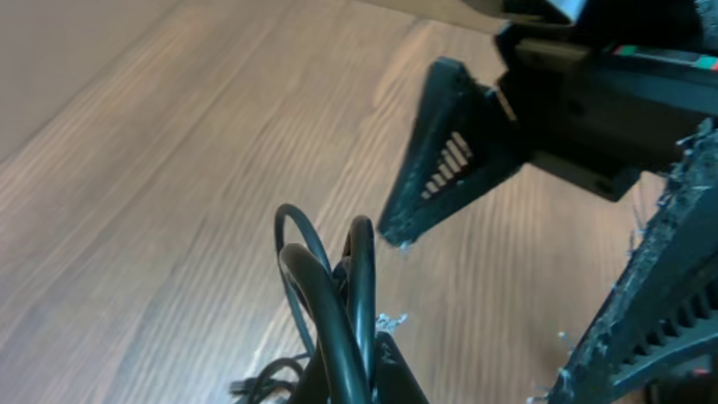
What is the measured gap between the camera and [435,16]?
2.531 ft

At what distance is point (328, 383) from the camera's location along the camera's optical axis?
0.225 feet

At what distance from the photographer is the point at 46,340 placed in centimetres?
42.3

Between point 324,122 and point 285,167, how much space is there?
0.306 feet

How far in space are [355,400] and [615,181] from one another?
0.470 ft

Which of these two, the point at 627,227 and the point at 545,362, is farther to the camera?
the point at 627,227

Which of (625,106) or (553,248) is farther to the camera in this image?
(553,248)

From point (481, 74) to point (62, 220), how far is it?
23.35 inches

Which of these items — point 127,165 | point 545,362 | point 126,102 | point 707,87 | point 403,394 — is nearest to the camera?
point 403,394

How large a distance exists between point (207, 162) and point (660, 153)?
508mm

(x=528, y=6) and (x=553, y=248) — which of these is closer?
(x=528, y=6)

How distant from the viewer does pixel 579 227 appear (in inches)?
21.39

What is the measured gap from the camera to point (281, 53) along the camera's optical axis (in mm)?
691

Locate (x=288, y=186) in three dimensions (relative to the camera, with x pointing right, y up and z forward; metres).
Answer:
(-0.084, 0.019, 0.546)

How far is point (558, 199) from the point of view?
0.566 metres

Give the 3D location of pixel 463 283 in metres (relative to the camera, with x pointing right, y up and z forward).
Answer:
(0.112, -0.087, 0.490)

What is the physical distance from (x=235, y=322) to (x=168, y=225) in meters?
0.139

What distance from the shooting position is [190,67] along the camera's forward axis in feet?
2.157

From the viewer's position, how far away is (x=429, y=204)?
7.56 inches

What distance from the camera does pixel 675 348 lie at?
0.117 meters

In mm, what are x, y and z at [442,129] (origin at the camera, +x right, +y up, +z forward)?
(33, 29, 180)

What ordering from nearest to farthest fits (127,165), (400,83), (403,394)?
(403,394)
(127,165)
(400,83)

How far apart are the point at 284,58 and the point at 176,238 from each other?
0.331 m
